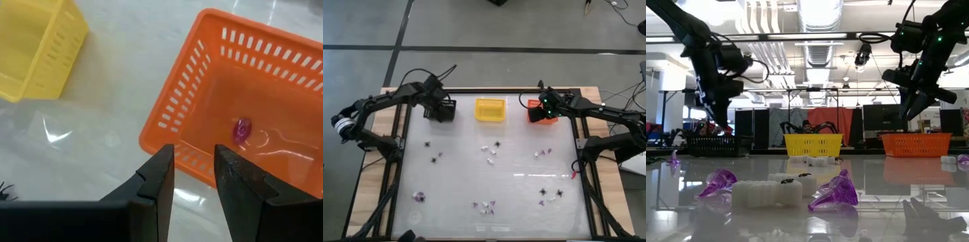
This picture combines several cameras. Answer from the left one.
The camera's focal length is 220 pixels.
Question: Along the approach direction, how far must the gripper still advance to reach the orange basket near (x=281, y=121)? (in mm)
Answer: 83 millimetres.

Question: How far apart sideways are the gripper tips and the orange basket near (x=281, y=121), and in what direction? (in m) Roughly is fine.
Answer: 0.08 metres right.

